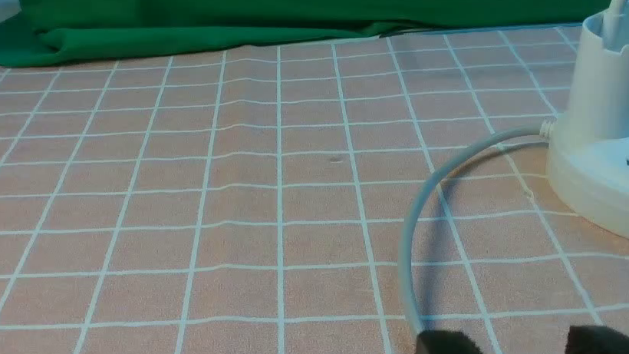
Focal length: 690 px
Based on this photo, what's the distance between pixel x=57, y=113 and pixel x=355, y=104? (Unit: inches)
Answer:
8.8 inches
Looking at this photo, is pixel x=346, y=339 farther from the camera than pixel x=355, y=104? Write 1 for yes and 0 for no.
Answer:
0
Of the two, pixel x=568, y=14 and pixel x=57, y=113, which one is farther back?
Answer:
pixel x=568, y=14
